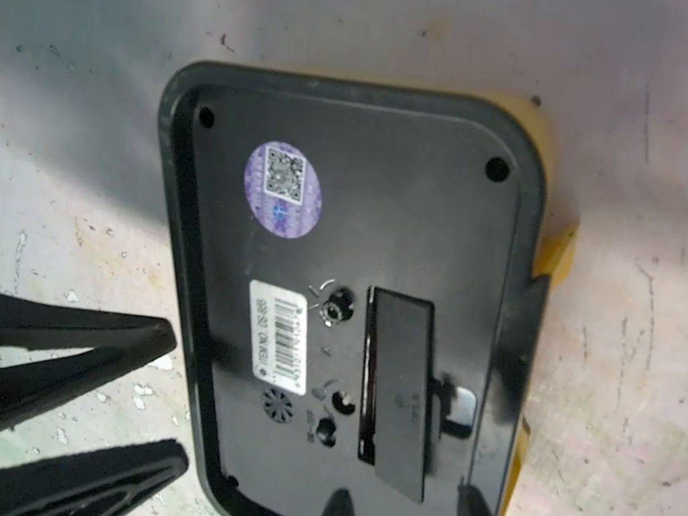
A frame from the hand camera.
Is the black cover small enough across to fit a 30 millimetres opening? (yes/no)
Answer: yes
